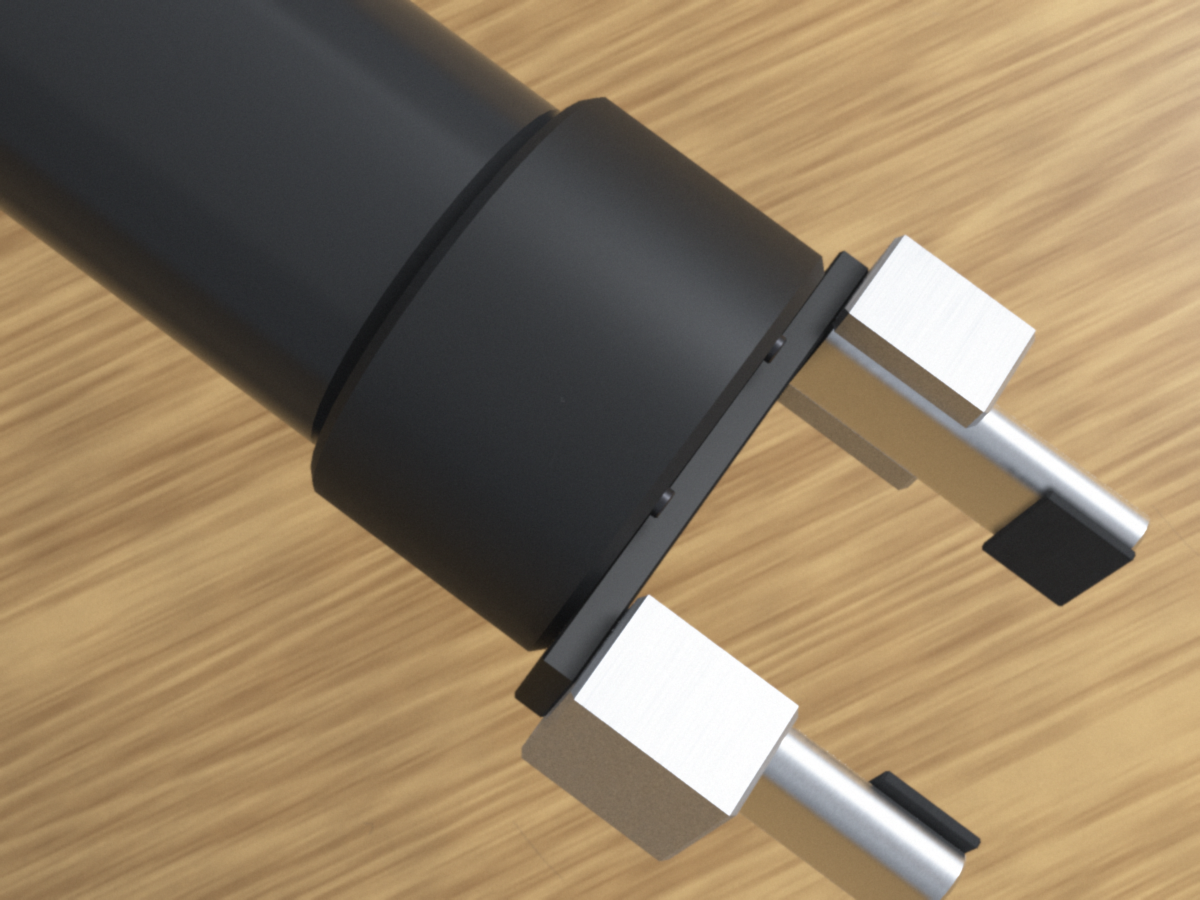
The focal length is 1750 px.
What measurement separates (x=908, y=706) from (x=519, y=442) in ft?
0.920

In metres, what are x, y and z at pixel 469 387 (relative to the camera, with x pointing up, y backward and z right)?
(0.009, -0.244, -0.018)

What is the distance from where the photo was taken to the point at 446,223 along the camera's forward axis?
0.251 m

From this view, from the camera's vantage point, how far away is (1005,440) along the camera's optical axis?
0.285 m

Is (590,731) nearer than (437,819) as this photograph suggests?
Yes

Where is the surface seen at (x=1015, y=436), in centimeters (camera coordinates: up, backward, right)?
(0.2, -28.5, 6.8)

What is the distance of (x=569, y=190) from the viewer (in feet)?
0.816

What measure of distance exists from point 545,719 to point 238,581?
262 mm

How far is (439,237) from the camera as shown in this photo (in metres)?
0.251

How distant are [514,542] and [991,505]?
90 mm

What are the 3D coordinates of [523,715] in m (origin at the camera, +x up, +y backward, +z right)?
(-0.075, -0.496, -0.022)

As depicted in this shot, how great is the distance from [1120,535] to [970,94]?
0.886 feet

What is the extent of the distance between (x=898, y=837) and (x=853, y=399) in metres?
0.078

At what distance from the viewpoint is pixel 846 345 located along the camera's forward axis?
0.286 meters

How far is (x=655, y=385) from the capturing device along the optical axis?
0.795ft

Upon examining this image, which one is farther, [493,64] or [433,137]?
[493,64]

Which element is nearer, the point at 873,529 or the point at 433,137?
the point at 433,137

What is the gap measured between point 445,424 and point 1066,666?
30.2cm

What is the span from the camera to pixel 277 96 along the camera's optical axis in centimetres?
25.1

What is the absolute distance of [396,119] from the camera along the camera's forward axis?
25.3cm

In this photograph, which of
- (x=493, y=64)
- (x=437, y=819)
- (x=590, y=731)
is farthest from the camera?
(x=437, y=819)

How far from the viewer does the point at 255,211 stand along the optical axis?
0.824ft

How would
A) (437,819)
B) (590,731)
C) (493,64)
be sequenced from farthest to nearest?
(437,819), (493,64), (590,731)
